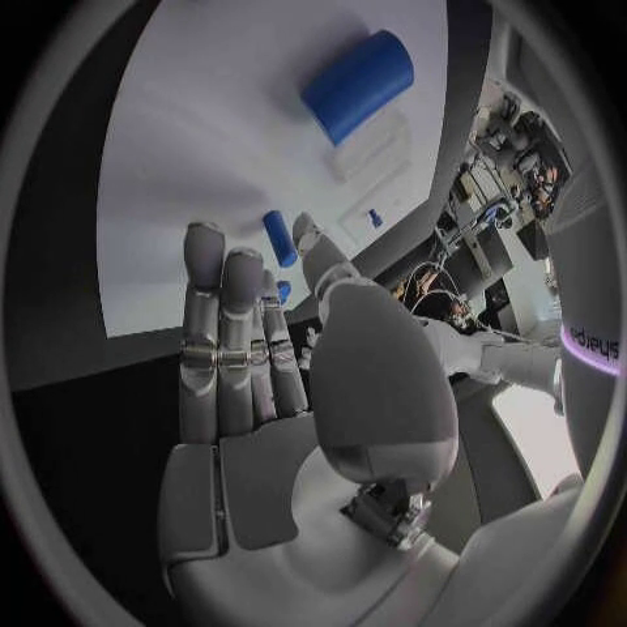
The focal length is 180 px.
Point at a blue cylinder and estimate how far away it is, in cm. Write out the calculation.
Location: (281, 242)
Edges: (270, 211), (290, 265)
Size in pixels = √((290 - 270)² + (265 - 211)²) = 58 px
Physical size ≈ 4.2 cm
Depth = focal length · physical size / size in pixels = 180 · 4.2 / 58 = 13.0 cm
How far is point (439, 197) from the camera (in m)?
0.31
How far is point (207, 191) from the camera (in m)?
0.10
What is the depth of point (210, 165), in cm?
8.4
